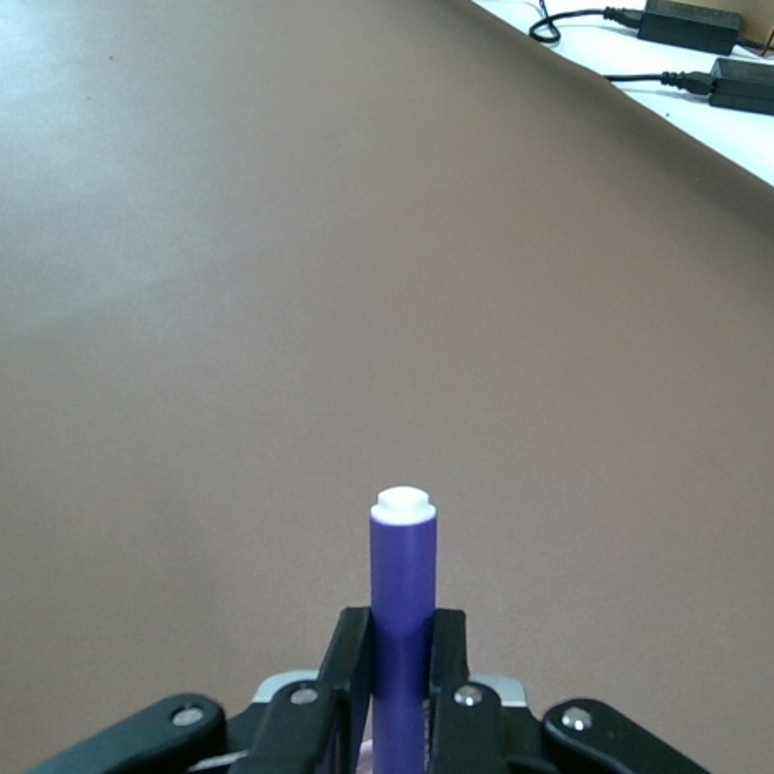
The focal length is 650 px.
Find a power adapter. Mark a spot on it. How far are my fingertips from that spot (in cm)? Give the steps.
Where the fingertips would meet: pixel (400, 650), depth ≈ 16.4 cm
Power adapter: pixel (744, 84), depth ≈ 61.2 cm
Forward = object depth - fingertip depth = 61.2 - 16.4 = 44.8 cm
Right of the fingertips ≈ 30.1 cm
Down from the fingertips ≈ -37.1 cm
Distance = √(forward² + right² + down²) = √(44.8² + 30.1² + (-37.1)²) = 65.5 cm
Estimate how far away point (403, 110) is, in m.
0.574
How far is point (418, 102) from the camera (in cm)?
58.6
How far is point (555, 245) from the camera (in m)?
0.471
